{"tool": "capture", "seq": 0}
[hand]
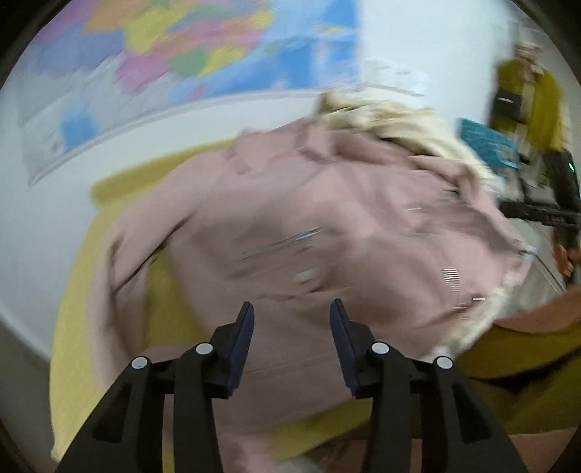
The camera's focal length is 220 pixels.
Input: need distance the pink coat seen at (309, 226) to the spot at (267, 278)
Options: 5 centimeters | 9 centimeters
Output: 9 centimeters
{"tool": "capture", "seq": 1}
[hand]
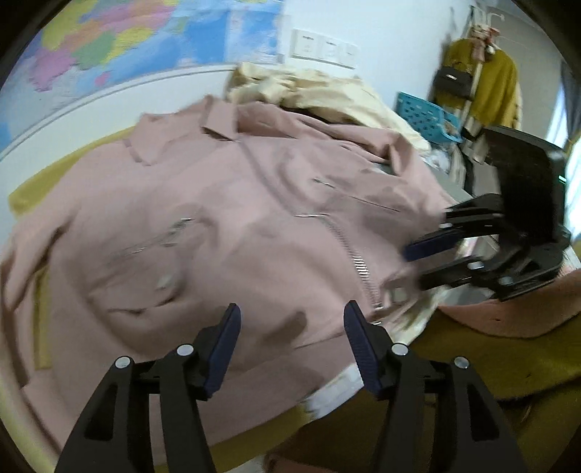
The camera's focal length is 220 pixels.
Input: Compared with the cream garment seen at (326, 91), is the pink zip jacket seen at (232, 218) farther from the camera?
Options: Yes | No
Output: No
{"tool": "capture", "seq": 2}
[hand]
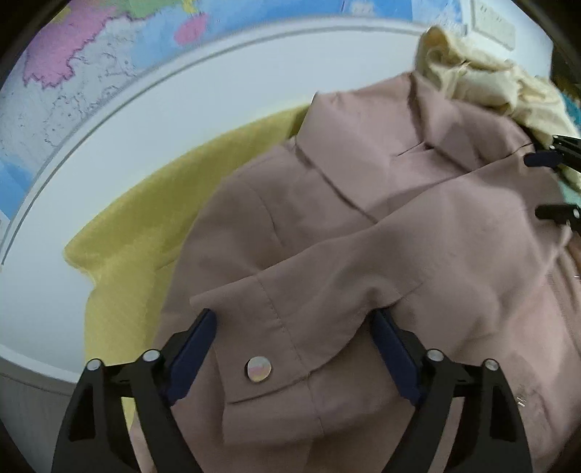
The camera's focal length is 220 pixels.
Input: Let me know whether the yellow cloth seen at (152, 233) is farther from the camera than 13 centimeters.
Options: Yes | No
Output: Yes
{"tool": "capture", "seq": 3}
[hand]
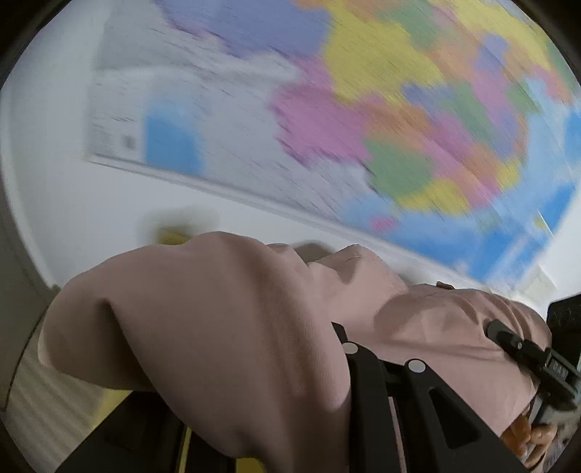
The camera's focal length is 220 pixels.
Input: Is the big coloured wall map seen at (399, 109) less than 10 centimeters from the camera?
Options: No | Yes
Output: No
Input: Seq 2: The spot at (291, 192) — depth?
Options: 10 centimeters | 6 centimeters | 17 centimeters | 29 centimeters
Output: 17 centimeters
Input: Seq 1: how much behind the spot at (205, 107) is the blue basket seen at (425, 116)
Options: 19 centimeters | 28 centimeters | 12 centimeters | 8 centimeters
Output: 28 centimeters
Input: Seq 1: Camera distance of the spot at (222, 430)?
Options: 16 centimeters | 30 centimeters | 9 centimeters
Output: 9 centimeters
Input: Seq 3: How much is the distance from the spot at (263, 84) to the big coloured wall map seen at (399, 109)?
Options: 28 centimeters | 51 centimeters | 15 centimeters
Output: 15 centimeters
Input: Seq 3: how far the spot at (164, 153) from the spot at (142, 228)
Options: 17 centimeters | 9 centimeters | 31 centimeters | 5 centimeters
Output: 17 centimeters
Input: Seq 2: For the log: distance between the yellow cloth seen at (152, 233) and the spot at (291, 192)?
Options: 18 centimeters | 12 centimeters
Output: 18 centimeters
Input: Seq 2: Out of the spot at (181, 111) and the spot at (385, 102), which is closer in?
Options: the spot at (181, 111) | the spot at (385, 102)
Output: the spot at (181, 111)
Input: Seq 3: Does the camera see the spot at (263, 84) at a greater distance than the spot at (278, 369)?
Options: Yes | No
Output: Yes
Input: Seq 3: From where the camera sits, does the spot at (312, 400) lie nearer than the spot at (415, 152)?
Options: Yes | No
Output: Yes
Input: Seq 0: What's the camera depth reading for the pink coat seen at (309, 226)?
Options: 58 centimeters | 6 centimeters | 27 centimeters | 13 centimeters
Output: 27 centimeters
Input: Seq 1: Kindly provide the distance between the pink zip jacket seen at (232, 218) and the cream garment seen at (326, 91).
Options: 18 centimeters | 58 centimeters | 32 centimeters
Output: 32 centimeters
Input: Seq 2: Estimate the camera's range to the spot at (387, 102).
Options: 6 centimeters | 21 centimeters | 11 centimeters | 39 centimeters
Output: 21 centimeters
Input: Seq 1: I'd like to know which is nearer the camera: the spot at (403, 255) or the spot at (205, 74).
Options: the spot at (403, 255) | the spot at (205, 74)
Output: the spot at (403, 255)
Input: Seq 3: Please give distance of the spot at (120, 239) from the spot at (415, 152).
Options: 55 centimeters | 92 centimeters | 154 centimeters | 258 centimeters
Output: 55 centimeters
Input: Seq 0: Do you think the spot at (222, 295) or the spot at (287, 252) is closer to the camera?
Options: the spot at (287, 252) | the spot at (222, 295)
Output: the spot at (222, 295)
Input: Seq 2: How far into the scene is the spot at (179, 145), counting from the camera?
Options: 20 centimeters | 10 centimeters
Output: 20 centimeters
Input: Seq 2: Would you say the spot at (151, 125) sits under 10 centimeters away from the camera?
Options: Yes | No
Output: No
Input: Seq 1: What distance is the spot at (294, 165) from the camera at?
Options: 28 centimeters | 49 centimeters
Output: 28 centimeters
